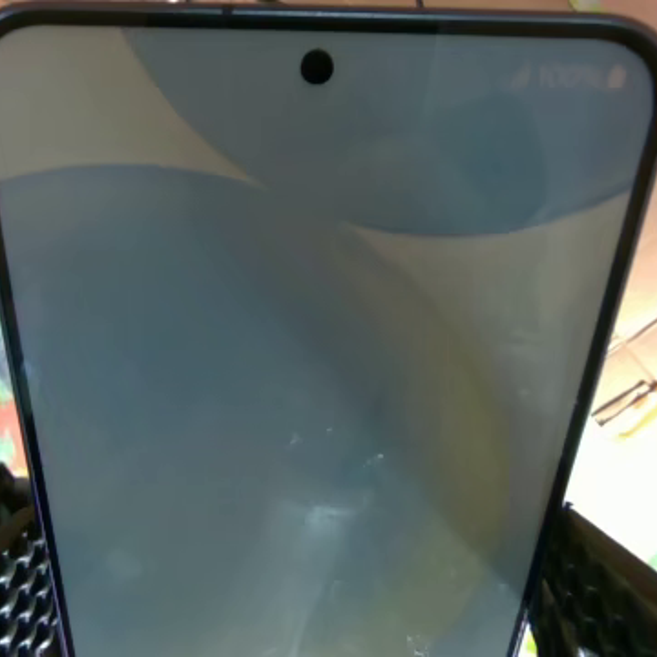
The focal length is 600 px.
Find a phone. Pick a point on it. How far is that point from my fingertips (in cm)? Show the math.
Where the fingertips would meet: pixel (271, 539), depth ~ 9.5 cm
Phone: pixel (314, 194), depth ~ 6.5 cm
Forward = object depth - fingertip depth = 6.5 - 9.5 = -3.0 cm
Right of the fingertips ~ 0.5 cm
Down from the fingertips ~ -4.8 cm
Straight-line distance = sqrt(forward**2 + right**2 + down**2) = sqrt((-3.0)**2 + 0.5**2 + (-4.8)**2) = 5.7 cm
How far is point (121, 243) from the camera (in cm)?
6.8
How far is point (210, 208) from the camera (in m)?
0.066
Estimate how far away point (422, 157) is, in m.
0.063
